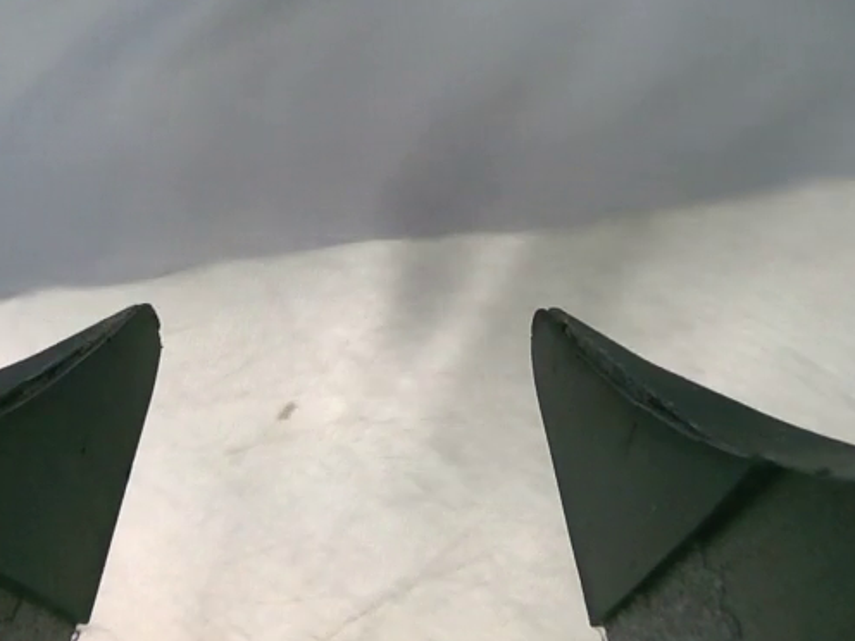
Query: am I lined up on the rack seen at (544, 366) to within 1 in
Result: I don't see a rack.
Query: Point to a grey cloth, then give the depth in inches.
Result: (374, 30), 12.7 in
